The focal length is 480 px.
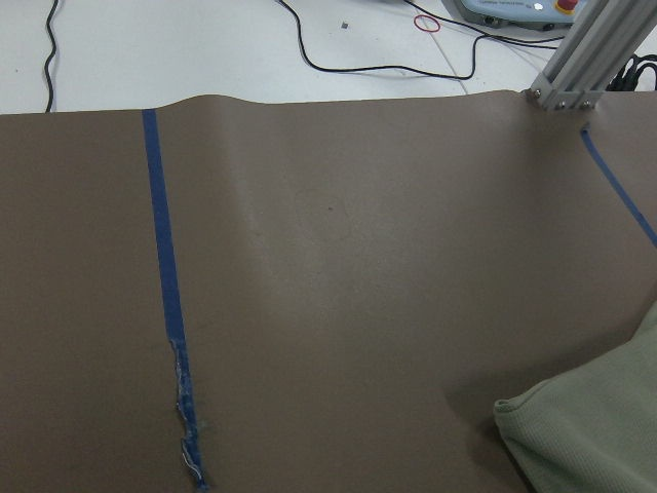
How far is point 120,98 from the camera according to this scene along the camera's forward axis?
52.3 cm

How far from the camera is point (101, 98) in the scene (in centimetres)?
51.8

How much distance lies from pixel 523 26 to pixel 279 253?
0.659 m

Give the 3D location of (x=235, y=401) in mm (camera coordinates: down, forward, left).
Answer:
(86, 272, 53)

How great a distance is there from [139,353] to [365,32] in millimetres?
574

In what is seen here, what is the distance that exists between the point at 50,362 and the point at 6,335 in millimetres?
31

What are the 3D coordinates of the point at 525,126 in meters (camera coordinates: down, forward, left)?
(-0.118, 0.459, -0.188)

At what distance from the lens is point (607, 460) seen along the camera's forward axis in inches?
11.24

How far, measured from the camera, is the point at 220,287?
30.8 centimetres

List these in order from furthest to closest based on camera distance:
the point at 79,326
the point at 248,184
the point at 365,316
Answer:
1. the point at 248,184
2. the point at 365,316
3. the point at 79,326

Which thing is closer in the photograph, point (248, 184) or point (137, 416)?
point (137, 416)

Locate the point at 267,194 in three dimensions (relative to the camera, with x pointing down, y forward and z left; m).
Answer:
(-0.041, 0.356, 0.046)

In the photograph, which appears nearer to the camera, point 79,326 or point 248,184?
point 79,326

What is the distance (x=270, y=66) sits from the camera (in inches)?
23.71

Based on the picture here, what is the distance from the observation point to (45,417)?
0.249m

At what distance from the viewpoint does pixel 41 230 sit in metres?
0.306

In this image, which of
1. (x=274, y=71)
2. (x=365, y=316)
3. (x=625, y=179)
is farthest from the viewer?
(x=274, y=71)

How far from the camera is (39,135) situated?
346mm

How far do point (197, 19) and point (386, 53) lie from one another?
0.257 metres

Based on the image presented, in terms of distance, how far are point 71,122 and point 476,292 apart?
12.80 inches

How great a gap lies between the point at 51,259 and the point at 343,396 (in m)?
0.199

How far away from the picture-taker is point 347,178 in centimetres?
38.0

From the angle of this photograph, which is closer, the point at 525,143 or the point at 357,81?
the point at 525,143
